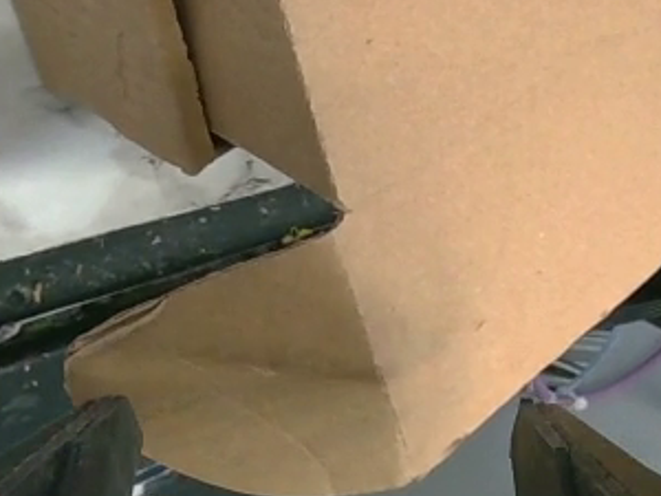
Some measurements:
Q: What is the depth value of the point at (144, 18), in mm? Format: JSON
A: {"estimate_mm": 139}
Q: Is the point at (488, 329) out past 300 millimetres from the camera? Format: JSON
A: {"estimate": false}
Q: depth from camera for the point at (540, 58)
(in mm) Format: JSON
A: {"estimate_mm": 151}
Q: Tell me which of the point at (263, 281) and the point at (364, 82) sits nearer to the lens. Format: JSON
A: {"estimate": "point at (364, 82)"}
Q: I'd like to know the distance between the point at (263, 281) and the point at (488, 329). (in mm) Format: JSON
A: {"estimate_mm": 47}
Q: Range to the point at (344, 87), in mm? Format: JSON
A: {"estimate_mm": 125}
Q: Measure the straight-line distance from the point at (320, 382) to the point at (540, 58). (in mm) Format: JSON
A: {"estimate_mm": 68}
